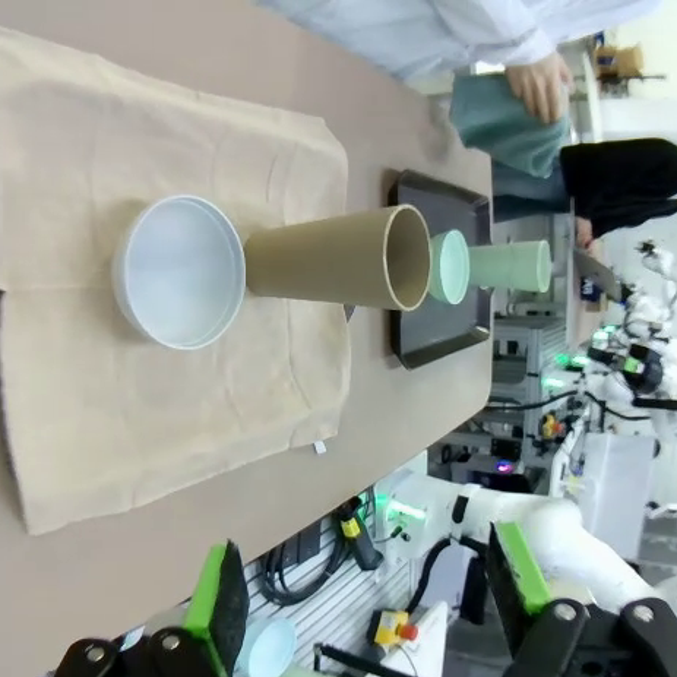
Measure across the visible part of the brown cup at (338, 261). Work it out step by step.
Physical span ~ 7.1 cm
Edges: (335, 218), (341, 303)
Span in pixels = sqrt((341 - 335)**2 + (303 - 218)**2) = 85 px
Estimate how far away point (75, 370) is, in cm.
37.0
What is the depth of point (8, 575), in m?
0.338
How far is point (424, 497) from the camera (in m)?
1.058
